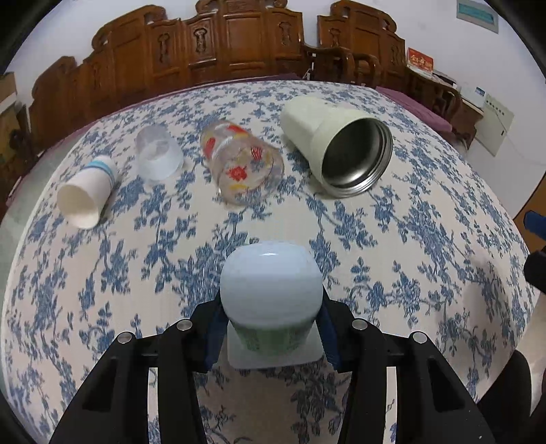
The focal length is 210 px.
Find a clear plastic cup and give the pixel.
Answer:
[157,157]

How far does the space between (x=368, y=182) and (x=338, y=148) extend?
53mm

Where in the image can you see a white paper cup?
(87, 195)

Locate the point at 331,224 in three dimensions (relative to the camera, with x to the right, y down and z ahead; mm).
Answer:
(55, -8, 193)

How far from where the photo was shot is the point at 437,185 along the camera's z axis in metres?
0.240

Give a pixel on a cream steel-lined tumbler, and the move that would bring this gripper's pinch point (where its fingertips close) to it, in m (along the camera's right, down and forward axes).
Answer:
(338, 150), offset (0.076, -0.129, 0.090)

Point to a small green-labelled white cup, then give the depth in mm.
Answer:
[271,290], 88 mm

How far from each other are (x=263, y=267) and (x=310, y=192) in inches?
5.62

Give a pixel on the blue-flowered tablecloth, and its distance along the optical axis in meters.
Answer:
(410,239), 0.183 meters

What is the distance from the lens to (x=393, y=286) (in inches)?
6.08

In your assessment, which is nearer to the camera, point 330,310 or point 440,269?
point 330,310

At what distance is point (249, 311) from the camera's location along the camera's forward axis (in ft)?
0.270

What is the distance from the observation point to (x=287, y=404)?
10.4 centimetres

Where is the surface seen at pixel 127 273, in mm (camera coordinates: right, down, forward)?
(-135, 38, 157)

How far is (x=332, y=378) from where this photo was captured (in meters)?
0.115

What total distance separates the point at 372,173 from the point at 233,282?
199 mm

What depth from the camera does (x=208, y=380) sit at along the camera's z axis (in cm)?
11.3

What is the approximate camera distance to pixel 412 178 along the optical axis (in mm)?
245

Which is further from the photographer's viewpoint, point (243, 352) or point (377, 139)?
point (377, 139)

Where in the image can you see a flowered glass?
[242,164]

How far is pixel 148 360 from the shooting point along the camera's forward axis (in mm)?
60

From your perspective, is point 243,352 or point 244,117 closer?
point 243,352

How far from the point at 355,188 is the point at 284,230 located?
0.096 metres
